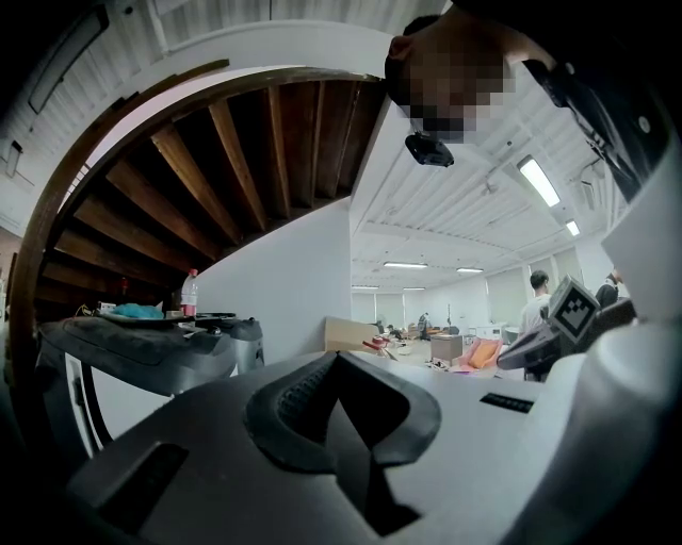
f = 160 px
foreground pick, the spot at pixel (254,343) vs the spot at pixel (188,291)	The spot at pixel (188,291)
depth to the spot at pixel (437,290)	17.3 feet
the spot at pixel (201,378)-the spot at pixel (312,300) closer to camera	The spot at pixel (201,378)
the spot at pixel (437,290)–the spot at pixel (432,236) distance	10.9 feet
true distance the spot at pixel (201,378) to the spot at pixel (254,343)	2.4 feet
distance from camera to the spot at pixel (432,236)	9.1 feet
